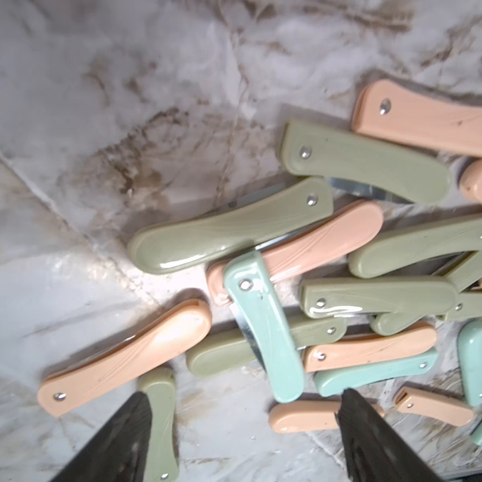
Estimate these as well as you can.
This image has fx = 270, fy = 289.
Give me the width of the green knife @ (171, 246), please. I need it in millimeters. ~19 mm
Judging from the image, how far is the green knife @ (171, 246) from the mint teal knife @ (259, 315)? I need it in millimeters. ~54 mm
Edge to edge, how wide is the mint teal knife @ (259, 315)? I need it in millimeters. ~23 mm
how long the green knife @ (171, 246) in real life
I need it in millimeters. ~97 mm
